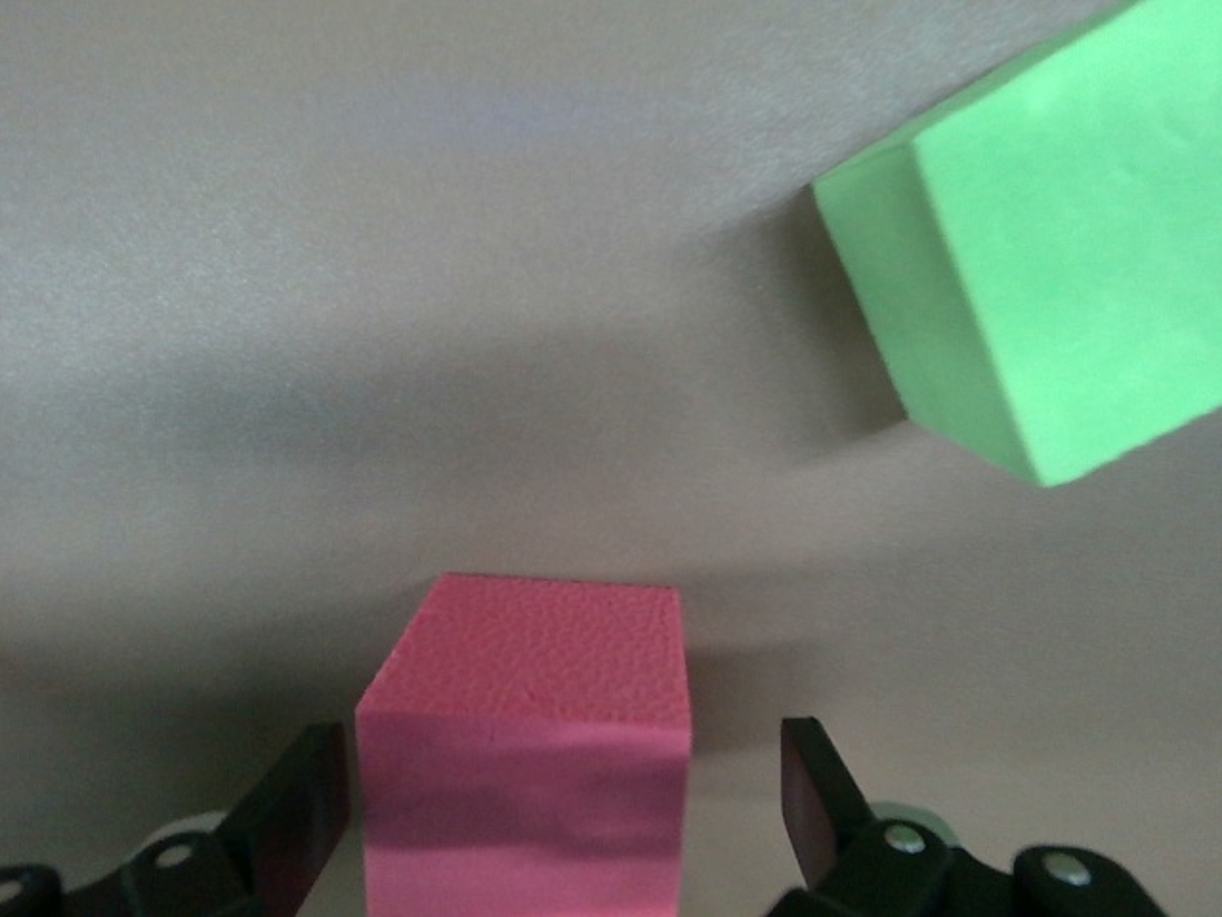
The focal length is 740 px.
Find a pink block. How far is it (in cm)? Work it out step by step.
Pixel: (524, 721)
Edge pixels: (359, 746), (690, 746)
Size in pixels = 690 - 359 = 331 px
Actual size ≈ 5.7 cm
Distance from the camera = focal length × actual size / size in pixels = 740 × 5.7 / 331 = 12.7 cm
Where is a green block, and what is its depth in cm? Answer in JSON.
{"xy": [1028, 237], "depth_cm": 10.6}
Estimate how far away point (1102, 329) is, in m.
0.108
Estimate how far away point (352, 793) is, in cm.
18.8
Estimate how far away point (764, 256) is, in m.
0.162
